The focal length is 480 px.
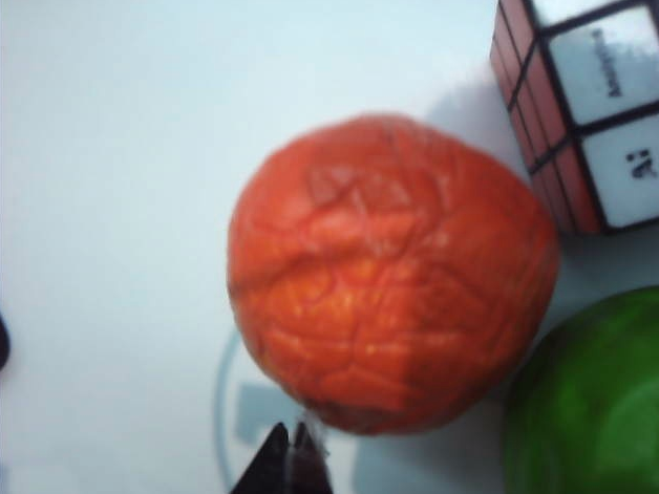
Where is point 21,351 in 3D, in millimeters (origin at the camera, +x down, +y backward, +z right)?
(41, -190, -121)

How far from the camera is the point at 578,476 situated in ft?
0.258

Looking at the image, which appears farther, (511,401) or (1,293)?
(1,293)

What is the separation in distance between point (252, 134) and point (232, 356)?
7.6cm

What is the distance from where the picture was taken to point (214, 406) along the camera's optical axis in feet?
0.550

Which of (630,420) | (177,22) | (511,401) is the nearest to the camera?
(630,420)

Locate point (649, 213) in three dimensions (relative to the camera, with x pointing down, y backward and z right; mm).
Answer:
(-6, -80, 54)

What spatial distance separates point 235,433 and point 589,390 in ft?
0.394

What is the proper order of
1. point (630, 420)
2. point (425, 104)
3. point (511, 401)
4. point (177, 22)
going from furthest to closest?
point (177, 22) → point (425, 104) → point (511, 401) → point (630, 420)

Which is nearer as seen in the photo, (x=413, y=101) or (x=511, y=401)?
(x=511, y=401)

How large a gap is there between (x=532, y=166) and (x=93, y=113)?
15.2cm

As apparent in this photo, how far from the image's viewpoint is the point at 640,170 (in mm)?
80

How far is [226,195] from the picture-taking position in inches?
6.46

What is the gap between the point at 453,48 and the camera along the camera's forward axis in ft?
0.466

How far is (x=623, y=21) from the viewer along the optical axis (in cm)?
8.0

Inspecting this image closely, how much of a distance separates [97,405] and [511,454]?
0.490ft

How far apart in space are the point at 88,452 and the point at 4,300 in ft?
0.225

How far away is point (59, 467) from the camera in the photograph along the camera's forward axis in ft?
0.614

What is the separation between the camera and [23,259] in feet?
0.619

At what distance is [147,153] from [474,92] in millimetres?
113

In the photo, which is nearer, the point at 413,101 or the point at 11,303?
the point at 413,101

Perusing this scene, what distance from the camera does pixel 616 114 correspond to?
0.264 ft

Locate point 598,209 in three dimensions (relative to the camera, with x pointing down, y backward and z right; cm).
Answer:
(-0.7, -8.2, 4.7)
